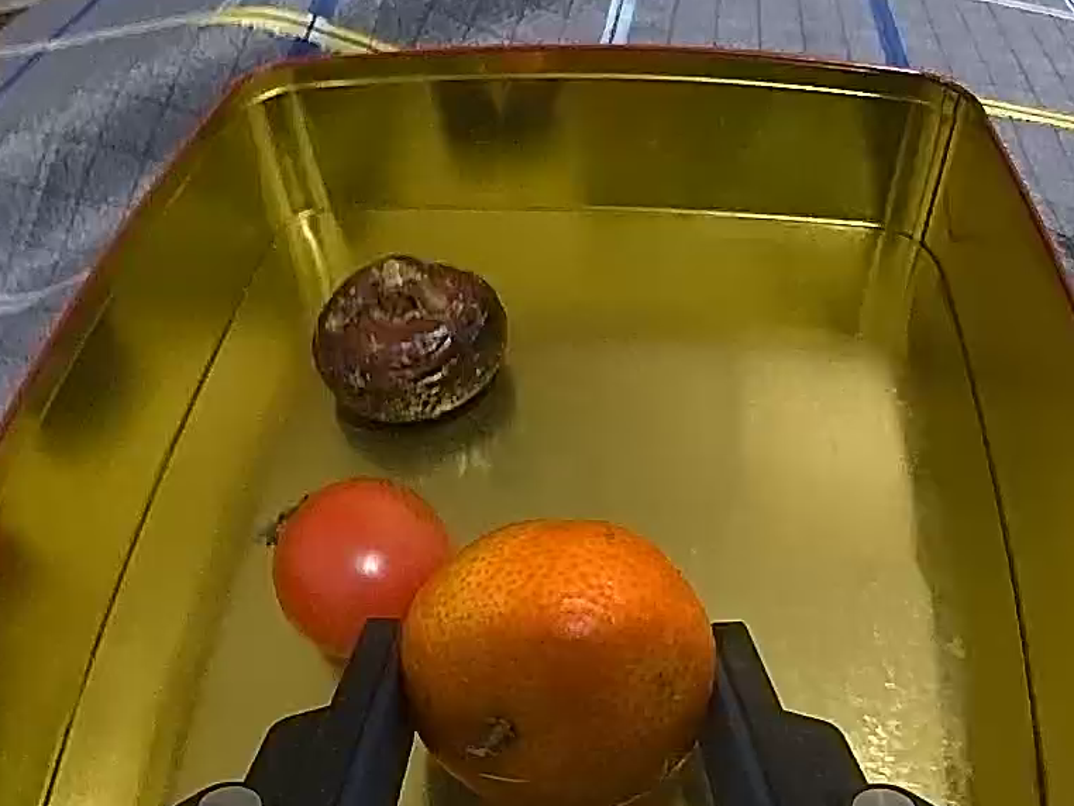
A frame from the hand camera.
Q1. In image coordinates where x increases rightward, what sign, positive or negative, does the horizontal displacement from the orange at [558, 661] to the red tomato at [354, 547] have?
A1. negative

Q2. With a dark bar growing down from the image's top, would the dark brown fruit at [409, 337] stay uncovered longer than the orange at [558, 661]?
A2. no

Q3. Spin the picture a full turn in its own plane. Which side of the red tomato at [354, 547] is the orange at [558, 661] on then, left or right?
A3. right

Q4. Compared with the orange at [558, 661], does the dark brown fruit at [409, 337] need the focus ring turned more toward minimum focus?
A4. no

Q5. Towing the orange at [558, 661] and the dark brown fruit at [409, 337] away from the lens together, is the orange at [558, 661] the trailing one?
A5. yes

